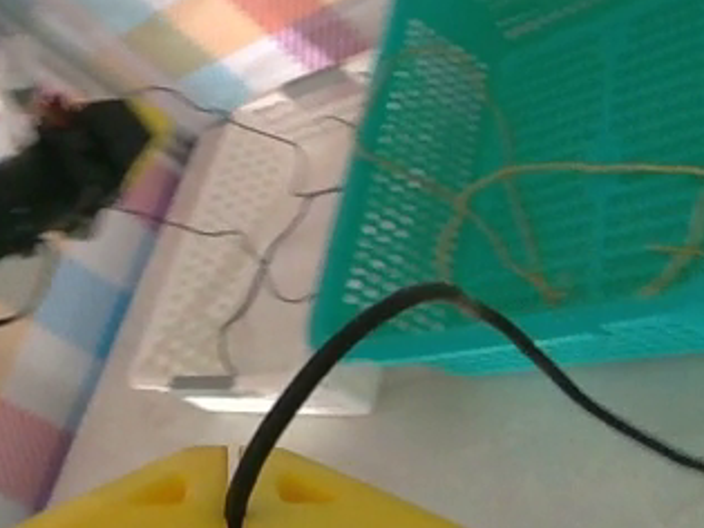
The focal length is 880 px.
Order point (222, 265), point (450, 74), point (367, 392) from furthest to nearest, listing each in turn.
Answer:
point (222, 265) > point (450, 74) > point (367, 392)

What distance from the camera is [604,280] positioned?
559 mm

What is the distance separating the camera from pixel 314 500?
0.082 metres

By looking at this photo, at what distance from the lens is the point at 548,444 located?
1.760ft

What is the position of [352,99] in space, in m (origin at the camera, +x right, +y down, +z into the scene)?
(-0.001, -0.145, 0.772)

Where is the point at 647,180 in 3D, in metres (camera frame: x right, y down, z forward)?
(0.180, -0.054, 0.572)

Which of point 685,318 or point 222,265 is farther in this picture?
point 222,265

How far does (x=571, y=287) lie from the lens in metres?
0.573

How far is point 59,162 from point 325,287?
0.185 metres

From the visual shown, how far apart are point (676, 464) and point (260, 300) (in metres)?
0.398

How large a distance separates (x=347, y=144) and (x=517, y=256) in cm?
25.8

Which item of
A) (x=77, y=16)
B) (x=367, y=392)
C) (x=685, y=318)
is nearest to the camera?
(x=685, y=318)

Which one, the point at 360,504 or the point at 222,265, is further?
the point at 222,265

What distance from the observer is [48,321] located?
95.5 cm

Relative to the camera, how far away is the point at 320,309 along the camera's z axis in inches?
22.11

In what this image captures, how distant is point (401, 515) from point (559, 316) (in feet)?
1.204

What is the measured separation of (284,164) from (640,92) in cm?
35.8

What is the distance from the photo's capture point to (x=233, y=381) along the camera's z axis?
0.620 metres

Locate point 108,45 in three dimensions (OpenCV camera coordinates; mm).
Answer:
(-279, -250, 966)

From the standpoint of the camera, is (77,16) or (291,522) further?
(77,16)

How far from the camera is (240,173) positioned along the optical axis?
0.821 metres

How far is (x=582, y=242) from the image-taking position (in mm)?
582

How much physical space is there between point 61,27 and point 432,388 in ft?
2.042
